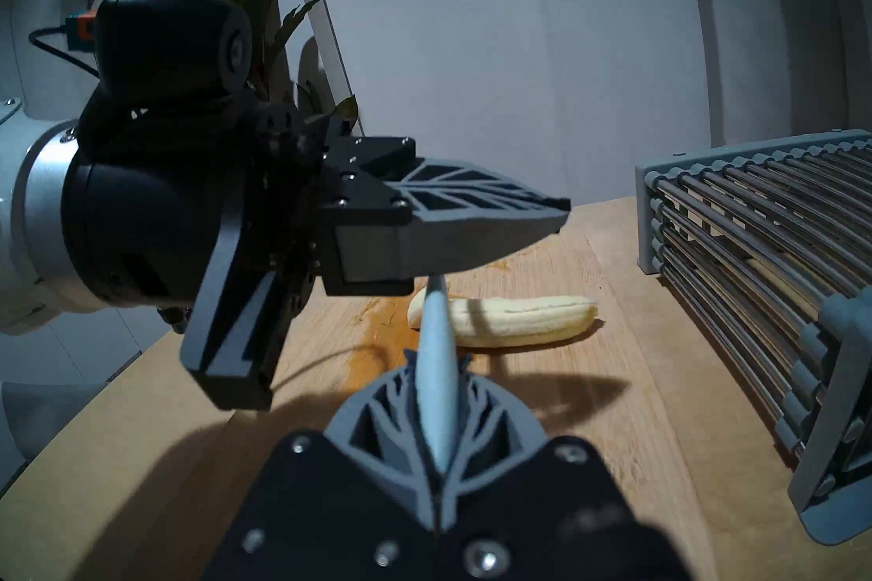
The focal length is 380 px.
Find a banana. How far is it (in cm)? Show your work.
Pixel: (509, 322)
Edge pixels: (522, 298), (523, 344)
Apparent size = sqrt((523 - 522)^2 + (344 - 298)^2) = 46 px
Physical size ≈ 2.8 cm
Distance = focal length * physical size / apparent size = 380 * 2.8 / 46 = 23.1 cm
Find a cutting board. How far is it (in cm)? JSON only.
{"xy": [618, 419], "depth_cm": 17.0}
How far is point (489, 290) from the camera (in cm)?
30.9
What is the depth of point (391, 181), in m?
0.140
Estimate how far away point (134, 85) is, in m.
0.091
